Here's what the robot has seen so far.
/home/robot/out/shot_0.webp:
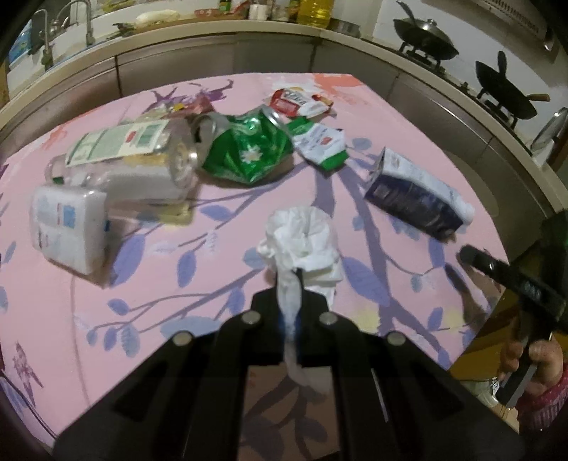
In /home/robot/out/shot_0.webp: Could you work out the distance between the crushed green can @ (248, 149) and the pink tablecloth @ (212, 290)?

approximately 12.3 centimeters

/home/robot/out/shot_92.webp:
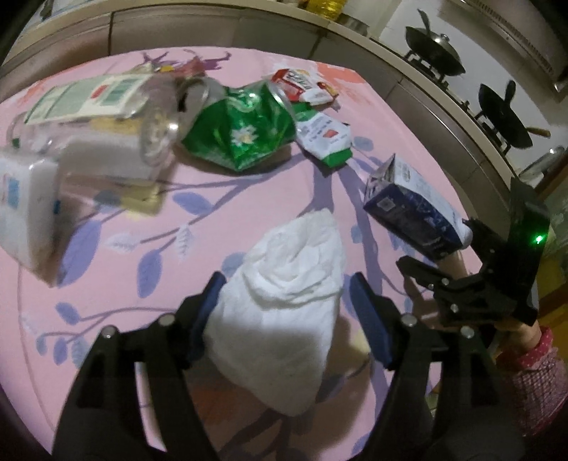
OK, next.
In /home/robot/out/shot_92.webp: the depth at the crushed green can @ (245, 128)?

approximately 14.4 centimeters

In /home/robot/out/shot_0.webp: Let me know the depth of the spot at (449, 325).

approximately 15.9 centimeters

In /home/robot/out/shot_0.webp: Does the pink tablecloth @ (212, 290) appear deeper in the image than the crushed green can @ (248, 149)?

no

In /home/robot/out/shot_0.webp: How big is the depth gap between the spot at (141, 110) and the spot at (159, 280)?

approximately 12.0 centimeters

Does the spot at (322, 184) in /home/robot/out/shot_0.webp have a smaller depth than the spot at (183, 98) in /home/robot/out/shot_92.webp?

no

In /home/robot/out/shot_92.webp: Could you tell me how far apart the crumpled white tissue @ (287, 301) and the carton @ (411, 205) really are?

approximately 13.6 centimeters

